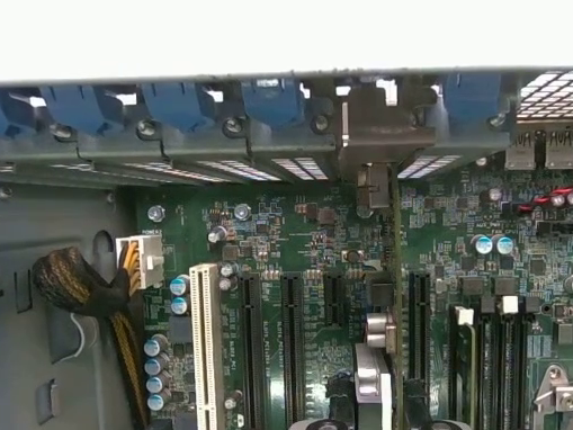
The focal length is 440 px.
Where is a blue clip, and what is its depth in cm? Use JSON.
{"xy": [184, 107], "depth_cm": 9.2}
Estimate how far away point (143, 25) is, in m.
0.061
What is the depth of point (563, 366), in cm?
21.7
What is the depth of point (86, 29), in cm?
6.1
